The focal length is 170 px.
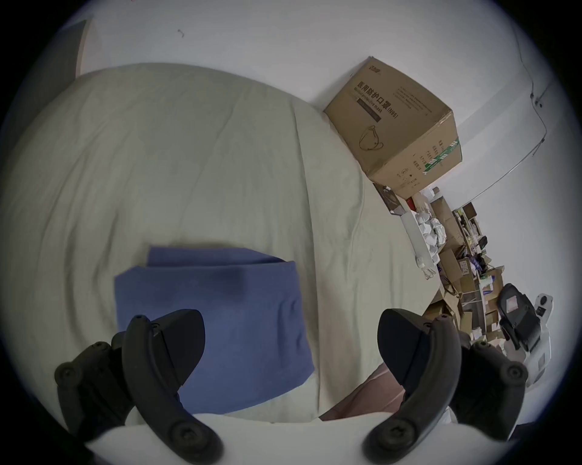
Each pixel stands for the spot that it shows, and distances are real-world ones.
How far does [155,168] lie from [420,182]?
1.10 meters

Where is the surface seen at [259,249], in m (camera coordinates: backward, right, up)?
(-0.265, -0.049, -0.025)

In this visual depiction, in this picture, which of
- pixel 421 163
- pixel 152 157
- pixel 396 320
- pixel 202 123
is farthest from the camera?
pixel 421 163

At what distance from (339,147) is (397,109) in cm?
35.0

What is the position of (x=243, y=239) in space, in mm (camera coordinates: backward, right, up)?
(-259, -73, -10)

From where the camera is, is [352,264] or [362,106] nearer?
[352,264]

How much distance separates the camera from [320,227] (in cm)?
36.2

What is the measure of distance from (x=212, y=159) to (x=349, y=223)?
35.2 cm

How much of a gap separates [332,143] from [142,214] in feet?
2.40

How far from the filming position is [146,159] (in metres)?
0.22

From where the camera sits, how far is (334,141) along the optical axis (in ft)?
2.32

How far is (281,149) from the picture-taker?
43.2 cm

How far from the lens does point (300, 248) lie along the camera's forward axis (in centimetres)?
30.8

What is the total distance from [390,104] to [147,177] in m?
0.95

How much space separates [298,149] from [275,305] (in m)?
0.44

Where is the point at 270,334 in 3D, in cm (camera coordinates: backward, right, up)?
(-20.3, -2.8, -13.5)

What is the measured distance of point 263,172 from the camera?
13.84 inches

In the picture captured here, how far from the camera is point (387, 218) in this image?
2.004ft

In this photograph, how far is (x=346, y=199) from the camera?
1.575 feet

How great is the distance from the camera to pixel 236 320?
18.7 cm

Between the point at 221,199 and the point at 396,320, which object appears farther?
the point at 221,199

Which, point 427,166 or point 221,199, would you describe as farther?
point 427,166

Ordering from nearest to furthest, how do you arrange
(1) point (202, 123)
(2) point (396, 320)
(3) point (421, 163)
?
(2) point (396, 320) < (1) point (202, 123) < (3) point (421, 163)
